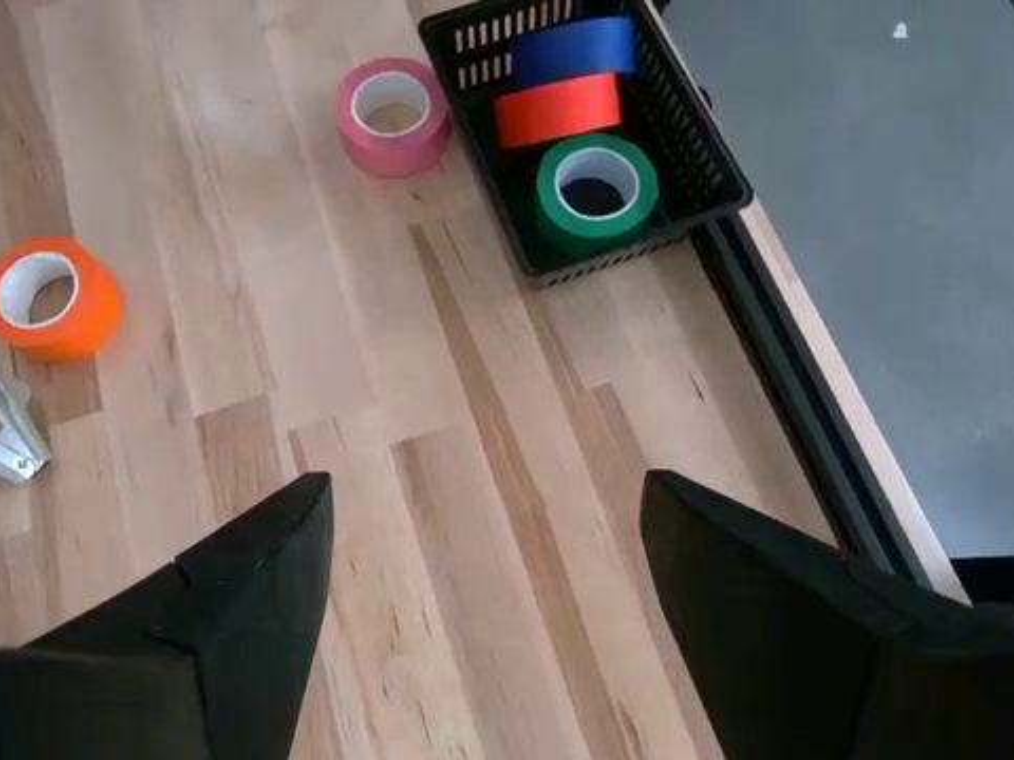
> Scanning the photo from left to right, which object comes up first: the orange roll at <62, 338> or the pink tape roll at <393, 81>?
the orange roll
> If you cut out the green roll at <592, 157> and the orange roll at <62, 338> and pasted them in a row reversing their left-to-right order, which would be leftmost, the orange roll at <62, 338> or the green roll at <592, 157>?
the green roll
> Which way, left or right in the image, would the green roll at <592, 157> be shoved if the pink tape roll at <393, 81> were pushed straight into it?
right
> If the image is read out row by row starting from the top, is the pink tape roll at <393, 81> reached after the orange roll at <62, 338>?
no
